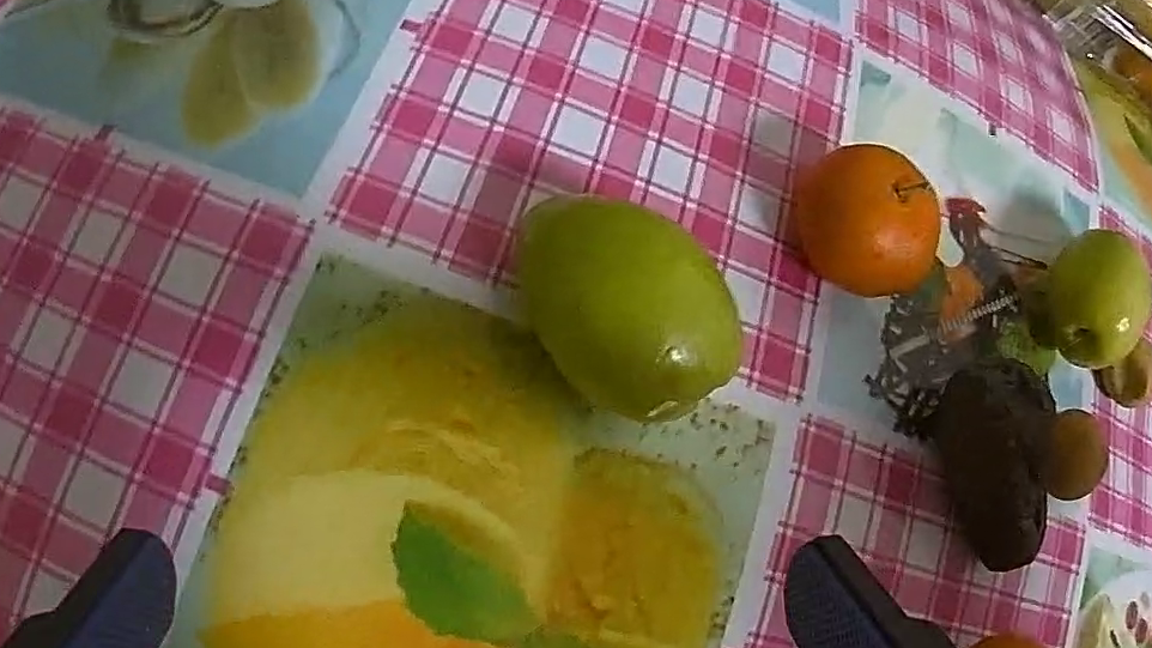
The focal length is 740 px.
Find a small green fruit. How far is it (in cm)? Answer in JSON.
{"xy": [626, 304], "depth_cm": 13.1}
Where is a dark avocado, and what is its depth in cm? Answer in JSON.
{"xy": [995, 464], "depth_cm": 14.0}
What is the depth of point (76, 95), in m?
0.162
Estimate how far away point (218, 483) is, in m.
0.140
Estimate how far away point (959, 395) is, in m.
0.151
